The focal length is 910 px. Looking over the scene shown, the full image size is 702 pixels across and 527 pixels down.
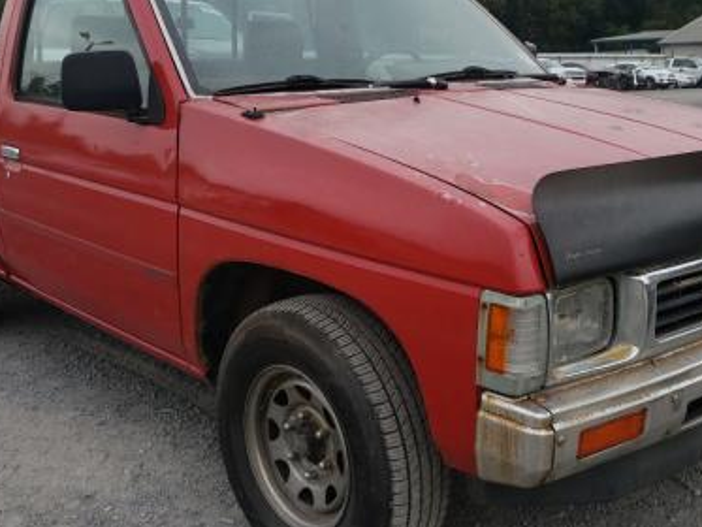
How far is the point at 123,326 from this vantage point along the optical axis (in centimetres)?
344

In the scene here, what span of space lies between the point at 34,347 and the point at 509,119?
2988 millimetres

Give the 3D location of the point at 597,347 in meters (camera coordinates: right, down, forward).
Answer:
(0.60, 0.20, 2.21)

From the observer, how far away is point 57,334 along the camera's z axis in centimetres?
496

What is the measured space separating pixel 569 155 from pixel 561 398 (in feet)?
2.37

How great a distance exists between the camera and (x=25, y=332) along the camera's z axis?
5002 mm

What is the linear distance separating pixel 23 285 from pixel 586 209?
2.89 metres

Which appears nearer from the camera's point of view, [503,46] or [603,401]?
[603,401]

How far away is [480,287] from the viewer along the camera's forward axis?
2080mm

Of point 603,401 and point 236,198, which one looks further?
point 236,198

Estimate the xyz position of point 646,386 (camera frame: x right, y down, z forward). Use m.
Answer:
(0.71, 0.30, 2.16)

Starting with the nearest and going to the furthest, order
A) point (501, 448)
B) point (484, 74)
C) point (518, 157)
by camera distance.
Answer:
point (501, 448) < point (518, 157) < point (484, 74)

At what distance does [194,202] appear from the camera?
286 centimetres

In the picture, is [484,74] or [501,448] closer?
[501,448]

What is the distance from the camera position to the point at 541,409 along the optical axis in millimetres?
2052

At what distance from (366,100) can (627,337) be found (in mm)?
1243

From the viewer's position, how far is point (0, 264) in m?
4.26

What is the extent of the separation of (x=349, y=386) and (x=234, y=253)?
0.63 m

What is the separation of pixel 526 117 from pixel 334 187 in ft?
2.66

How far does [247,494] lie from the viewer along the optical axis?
9.38 ft

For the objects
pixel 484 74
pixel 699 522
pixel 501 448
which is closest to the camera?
pixel 501 448

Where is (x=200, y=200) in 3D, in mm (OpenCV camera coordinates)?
(-464, -196, 2838)

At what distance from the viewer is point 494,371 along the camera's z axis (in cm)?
208
